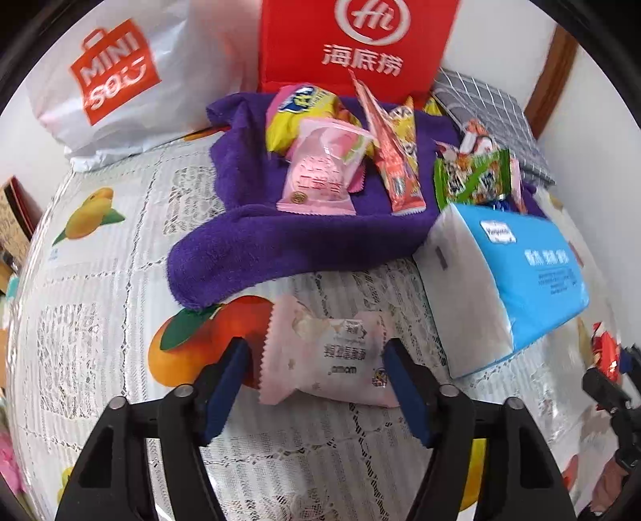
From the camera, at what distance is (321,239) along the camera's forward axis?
0.409ft

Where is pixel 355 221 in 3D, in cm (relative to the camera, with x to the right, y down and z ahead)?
(2.0, -2.9, 12.3)

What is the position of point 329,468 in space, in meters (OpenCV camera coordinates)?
(0.007, 0.091, 0.092)

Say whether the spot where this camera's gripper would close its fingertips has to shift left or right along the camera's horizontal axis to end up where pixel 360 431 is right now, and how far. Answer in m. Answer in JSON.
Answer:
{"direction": "right", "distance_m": 0.022}

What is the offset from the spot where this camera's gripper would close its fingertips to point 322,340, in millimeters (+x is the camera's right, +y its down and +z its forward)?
(3, -5, -16)

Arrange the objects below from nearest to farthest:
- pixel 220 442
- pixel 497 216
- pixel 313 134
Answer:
1. pixel 220 442
2. pixel 497 216
3. pixel 313 134

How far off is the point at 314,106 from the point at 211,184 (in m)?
0.099

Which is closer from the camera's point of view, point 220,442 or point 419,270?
point 220,442

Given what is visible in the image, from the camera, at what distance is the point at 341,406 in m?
0.110

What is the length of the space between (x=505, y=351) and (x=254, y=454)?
0.124 metres

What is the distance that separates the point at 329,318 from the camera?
0.437 ft

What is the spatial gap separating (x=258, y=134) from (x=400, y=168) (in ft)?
0.396

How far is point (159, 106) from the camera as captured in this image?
0.157 m

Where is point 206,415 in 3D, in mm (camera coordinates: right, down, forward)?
(-34, 43, 63)

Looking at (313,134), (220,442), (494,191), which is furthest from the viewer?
(494,191)

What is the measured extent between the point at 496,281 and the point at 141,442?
156 mm

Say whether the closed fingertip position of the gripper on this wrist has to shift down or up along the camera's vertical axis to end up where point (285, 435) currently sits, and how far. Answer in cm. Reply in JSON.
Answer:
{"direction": "down", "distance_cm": 4.0}

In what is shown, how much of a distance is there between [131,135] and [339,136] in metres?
0.219

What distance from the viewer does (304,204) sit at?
15.9 cm

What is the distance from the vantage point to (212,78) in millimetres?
169

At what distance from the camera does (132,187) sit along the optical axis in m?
0.164

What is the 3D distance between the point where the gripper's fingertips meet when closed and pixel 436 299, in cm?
7.6

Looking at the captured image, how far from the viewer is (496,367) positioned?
0.416ft

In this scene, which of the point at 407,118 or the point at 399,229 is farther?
the point at 407,118

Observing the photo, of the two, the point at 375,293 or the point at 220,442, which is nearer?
the point at 220,442

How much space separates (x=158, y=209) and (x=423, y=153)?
27.2 centimetres

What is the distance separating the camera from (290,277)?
0.465 feet
